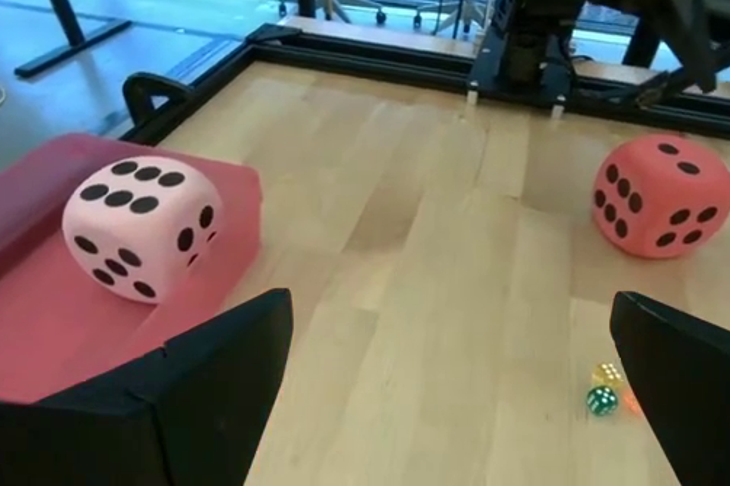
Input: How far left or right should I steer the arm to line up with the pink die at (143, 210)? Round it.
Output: Left 0.16 m.
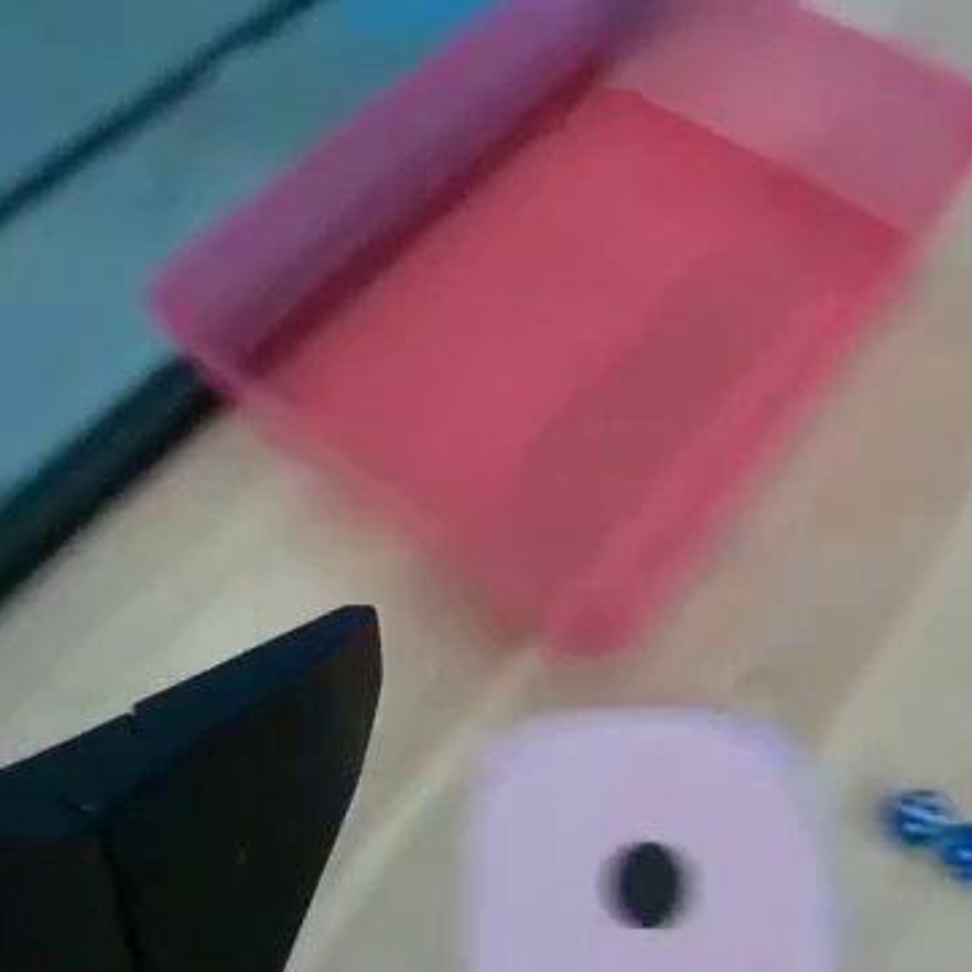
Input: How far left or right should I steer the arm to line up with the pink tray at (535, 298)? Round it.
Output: Left 0.04 m.
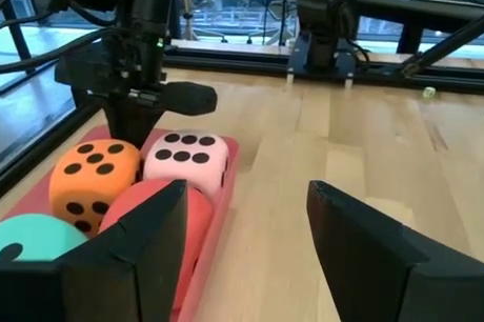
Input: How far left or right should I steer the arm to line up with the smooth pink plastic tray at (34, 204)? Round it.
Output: Left 0.19 m.
